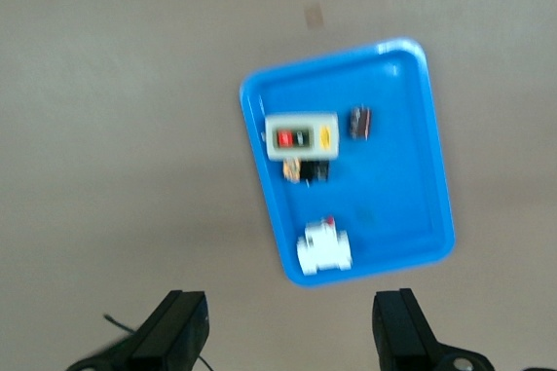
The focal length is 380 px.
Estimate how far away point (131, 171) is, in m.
0.59
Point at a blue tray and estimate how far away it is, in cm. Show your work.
Location: (389, 125)
Edges: (327, 56), (379, 273)
Span in pixels = √((379 − 327)² + (273 − 56)²) = 223 px
True span ≈ 33.1 cm
Depth = focal length × true span / span in pixels = 380 × 33.1 / 223 = 56.4 cm
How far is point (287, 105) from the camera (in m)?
0.56
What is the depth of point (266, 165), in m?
0.55
